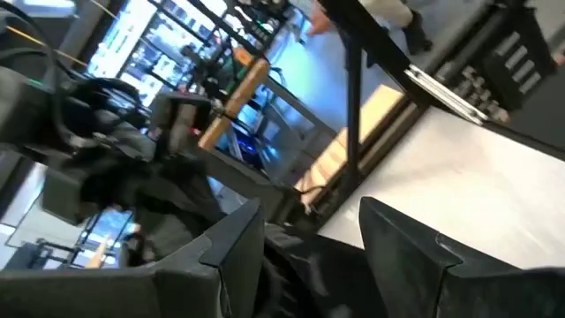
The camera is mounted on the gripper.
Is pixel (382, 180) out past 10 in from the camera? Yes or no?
yes
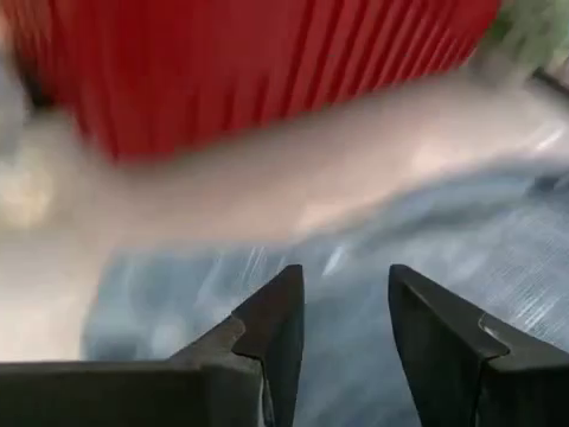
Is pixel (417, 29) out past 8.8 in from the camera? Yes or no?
yes
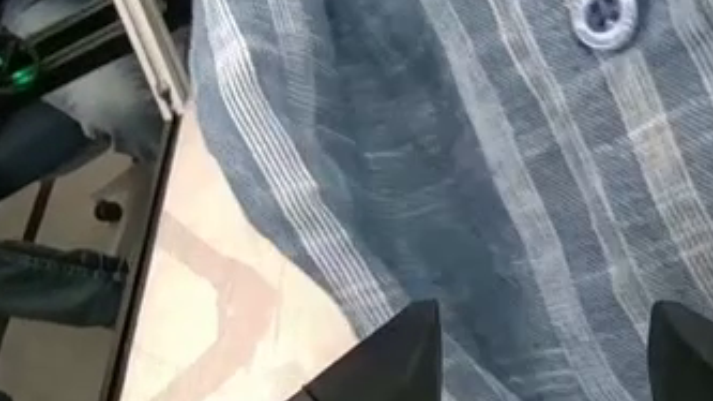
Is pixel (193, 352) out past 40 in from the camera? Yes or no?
no
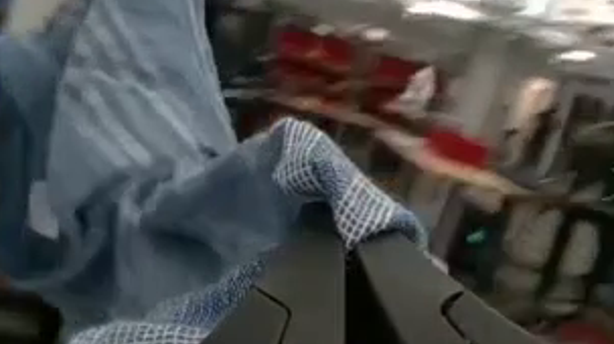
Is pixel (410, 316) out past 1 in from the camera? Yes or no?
yes
